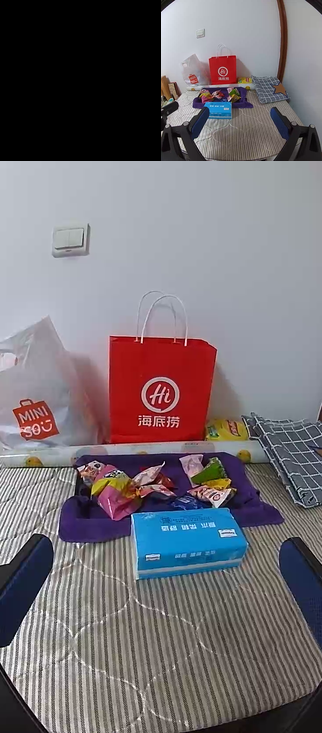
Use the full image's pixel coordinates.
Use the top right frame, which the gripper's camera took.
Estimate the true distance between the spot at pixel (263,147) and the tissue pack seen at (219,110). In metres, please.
0.279 metres
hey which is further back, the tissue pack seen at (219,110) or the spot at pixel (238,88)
the spot at pixel (238,88)
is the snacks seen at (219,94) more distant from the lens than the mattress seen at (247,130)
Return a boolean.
true
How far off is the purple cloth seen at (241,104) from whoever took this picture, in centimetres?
44.2 centimetres
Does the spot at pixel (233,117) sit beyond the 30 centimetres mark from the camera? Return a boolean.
true
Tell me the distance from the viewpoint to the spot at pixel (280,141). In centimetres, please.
22.5 centimetres
